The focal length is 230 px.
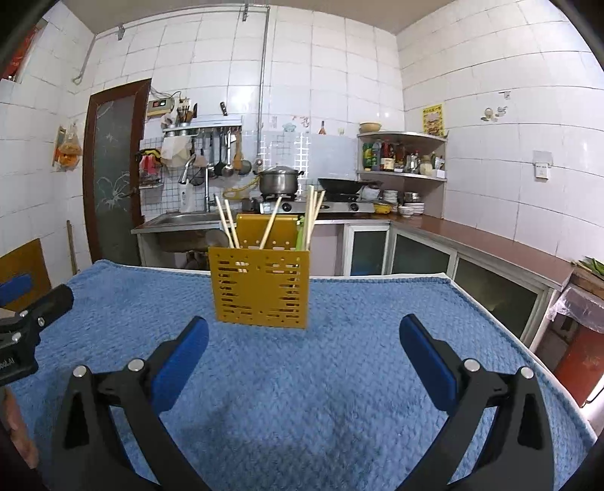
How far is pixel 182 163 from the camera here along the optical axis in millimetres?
1366

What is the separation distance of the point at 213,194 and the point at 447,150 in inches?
71.24

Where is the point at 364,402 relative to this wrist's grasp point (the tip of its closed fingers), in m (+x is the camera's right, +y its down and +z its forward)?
(0.069, 0.138, 0.084)

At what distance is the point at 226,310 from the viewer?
35.7cm

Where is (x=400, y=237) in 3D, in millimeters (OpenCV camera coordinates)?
(599, -68, 1332)

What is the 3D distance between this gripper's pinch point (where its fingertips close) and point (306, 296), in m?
0.216

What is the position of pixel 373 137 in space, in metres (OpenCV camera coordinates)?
(0.593, -0.913, 1.705)

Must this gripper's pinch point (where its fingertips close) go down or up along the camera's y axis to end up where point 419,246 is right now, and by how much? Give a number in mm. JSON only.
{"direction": "up", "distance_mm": 46}

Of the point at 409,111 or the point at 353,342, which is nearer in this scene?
the point at 353,342

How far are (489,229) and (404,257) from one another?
0.663 m

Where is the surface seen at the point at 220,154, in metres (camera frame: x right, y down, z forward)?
(-0.567, -0.646, 1.447)

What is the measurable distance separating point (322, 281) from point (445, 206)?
60.74 inches

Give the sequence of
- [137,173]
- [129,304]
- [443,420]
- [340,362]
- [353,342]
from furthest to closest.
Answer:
[137,173], [129,304], [353,342], [340,362], [443,420]

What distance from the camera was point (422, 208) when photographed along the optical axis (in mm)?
1718

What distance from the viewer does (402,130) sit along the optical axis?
188.1 centimetres

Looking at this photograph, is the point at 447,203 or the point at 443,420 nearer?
the point at 443,420

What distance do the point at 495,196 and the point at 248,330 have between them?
160.2cm

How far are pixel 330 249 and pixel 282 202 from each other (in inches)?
15.87

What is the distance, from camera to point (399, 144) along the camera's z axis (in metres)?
1.691

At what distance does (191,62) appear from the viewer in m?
1.241

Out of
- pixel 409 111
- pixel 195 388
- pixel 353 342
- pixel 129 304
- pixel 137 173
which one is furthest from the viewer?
pixel 409 111

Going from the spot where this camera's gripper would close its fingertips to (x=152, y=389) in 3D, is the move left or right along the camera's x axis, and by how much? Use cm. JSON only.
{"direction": "left", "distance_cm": 5.0}

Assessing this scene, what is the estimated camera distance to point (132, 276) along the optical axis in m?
0.481

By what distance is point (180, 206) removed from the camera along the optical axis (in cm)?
154.0

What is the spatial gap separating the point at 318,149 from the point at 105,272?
1668mm

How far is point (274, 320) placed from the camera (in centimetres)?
35.4
